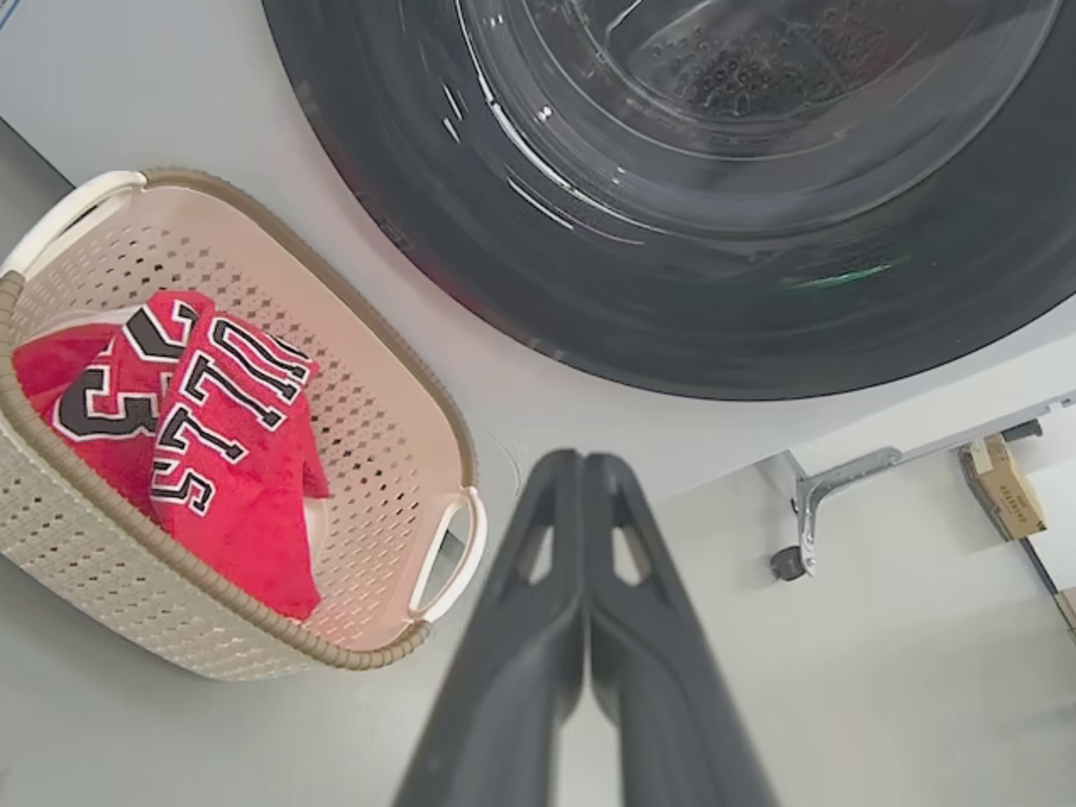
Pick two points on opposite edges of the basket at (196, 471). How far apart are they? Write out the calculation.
Physical size ≈ 23.9 cm
Edges: (82, 610), (349, 286)
Size in pixels = √((349 − 82)² + (610 − 286)²) = 420 px
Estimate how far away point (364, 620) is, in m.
0.50
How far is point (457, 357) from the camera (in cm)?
57.0
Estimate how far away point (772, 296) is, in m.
0.48
